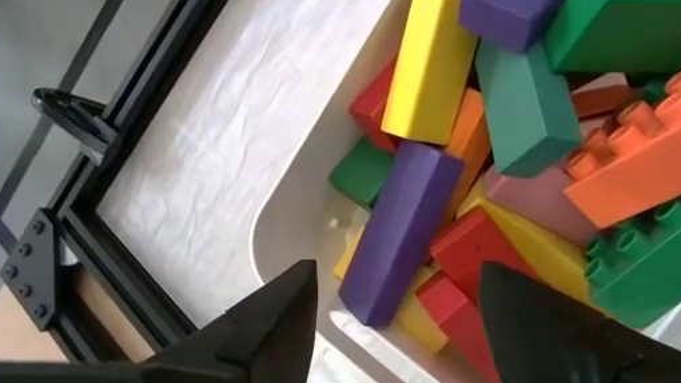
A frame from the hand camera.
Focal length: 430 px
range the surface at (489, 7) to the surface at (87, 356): 30.6 centimetres.
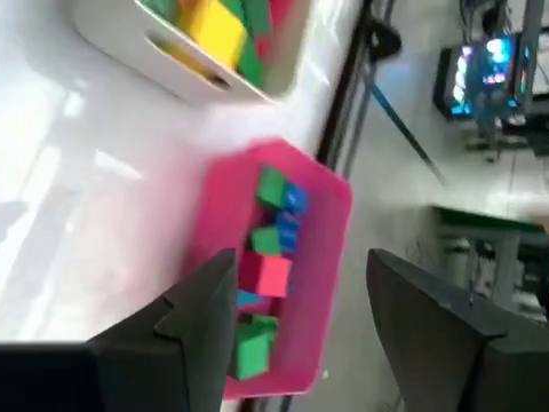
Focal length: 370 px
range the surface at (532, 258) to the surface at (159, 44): 301.4 centimetres.
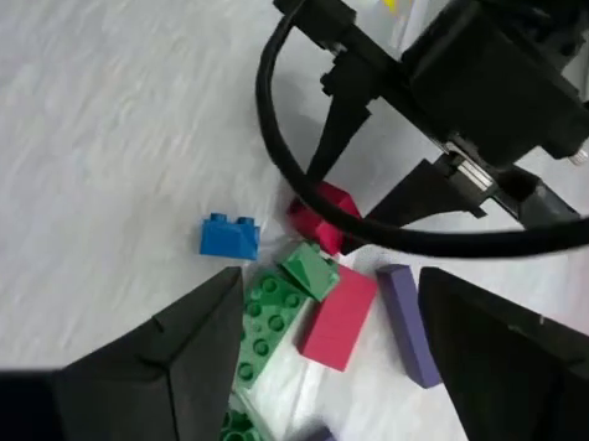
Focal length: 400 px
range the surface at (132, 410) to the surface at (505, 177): 21.3 centimetres.
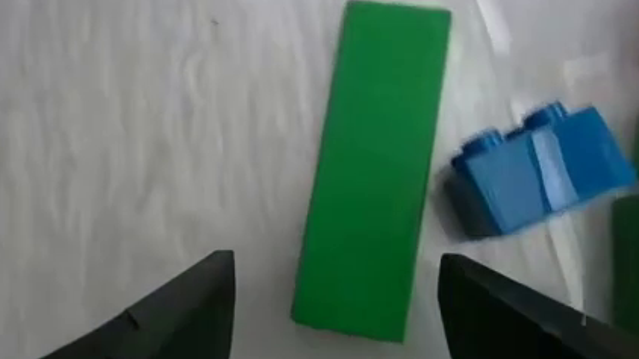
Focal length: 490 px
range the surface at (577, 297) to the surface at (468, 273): 5.6 centimetres.
